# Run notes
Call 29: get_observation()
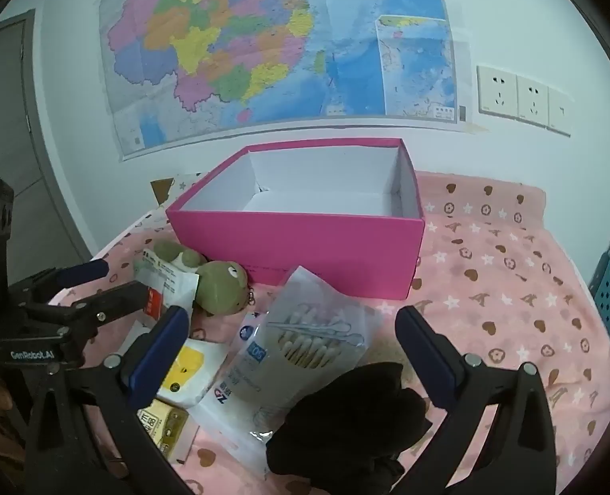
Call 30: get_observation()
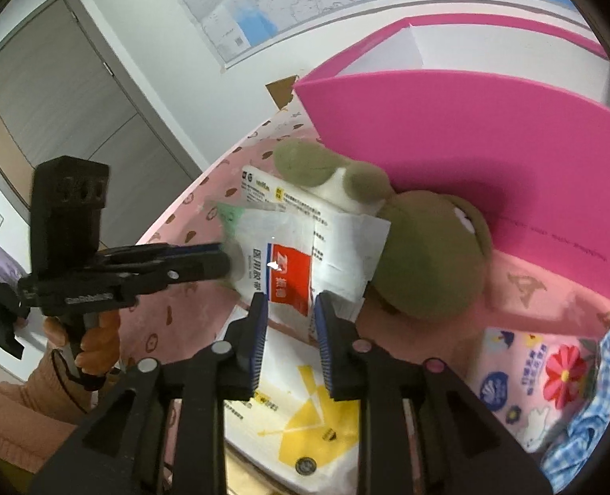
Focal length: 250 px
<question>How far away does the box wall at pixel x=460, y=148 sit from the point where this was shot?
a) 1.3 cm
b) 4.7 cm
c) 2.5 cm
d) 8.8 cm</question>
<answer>d</answer>
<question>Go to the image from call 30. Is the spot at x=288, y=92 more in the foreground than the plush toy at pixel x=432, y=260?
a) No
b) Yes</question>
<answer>a</answer>
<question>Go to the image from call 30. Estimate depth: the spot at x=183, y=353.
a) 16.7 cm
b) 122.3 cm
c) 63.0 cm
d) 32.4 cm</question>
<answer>a</answer>
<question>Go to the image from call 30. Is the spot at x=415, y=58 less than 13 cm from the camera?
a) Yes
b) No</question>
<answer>b</answer>
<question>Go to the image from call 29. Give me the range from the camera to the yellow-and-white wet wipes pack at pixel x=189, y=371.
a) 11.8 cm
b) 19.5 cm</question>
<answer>b</answer>
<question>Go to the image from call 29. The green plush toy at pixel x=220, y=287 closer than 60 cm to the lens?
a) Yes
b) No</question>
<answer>a</answer>
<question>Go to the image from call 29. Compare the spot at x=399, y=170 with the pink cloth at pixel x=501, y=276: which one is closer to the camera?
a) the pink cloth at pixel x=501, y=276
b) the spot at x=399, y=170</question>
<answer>a</answer>
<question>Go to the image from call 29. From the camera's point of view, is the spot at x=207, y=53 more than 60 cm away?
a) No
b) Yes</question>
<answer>a</answer>
